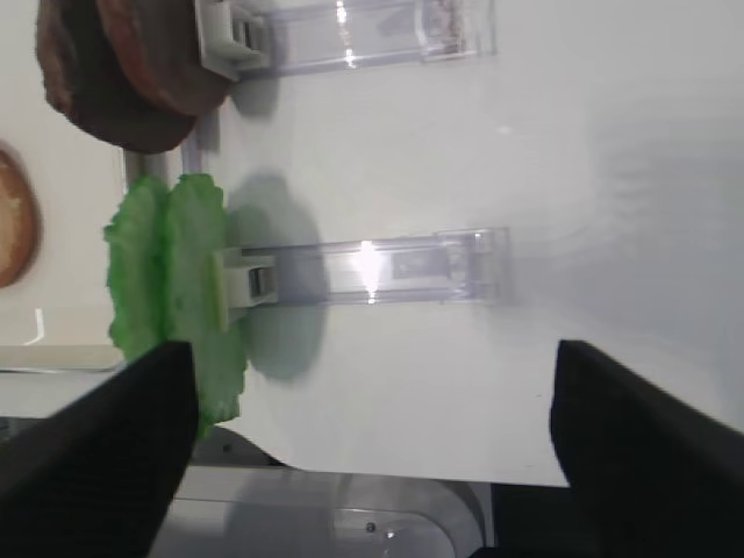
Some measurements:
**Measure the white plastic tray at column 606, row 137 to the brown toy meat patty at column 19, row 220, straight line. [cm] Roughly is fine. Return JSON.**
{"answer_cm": 33}

